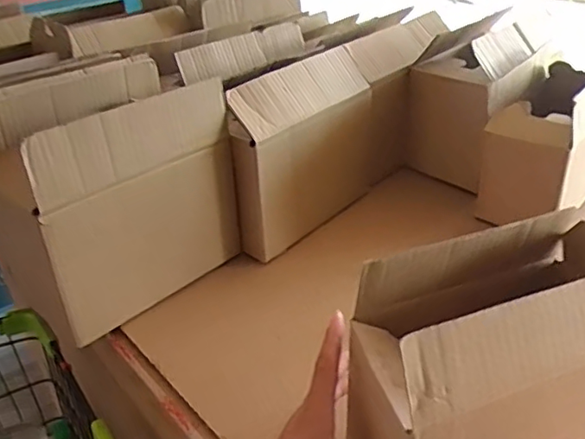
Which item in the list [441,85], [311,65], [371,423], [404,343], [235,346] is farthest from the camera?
[441,85]

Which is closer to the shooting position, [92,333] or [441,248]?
[441,248]

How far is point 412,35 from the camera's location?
811mm

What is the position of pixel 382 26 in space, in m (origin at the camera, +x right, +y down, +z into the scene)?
(0.135, -0.290, 0.837)

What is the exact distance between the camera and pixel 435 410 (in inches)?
12.48

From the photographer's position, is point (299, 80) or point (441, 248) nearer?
point (441, 248)

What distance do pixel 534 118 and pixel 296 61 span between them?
294mm

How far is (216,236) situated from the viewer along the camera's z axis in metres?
0.669

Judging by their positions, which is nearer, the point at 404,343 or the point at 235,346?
the point at 404,343

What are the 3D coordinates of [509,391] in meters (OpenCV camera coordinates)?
(0.130, 0.102, 0.333)

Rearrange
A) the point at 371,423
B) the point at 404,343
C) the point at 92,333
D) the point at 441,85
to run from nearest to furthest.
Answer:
the point at 404,343 < the point at 371,423 < the point at 92,333 < the point at 441,85

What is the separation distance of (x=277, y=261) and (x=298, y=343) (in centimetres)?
10.4

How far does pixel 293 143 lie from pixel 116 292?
0.862 ft

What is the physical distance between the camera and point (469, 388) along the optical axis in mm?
325

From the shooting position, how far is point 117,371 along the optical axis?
59.0 centimetres

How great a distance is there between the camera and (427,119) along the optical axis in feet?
2.744

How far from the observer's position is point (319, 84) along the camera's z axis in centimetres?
71.9

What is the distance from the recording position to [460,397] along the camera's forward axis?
12.75 inches

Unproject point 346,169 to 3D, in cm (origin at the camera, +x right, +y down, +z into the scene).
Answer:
(7.4, -6.9, 77.1)

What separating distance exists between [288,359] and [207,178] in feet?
0.757

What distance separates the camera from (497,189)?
27.84 inches

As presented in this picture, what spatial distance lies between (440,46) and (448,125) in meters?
0.118
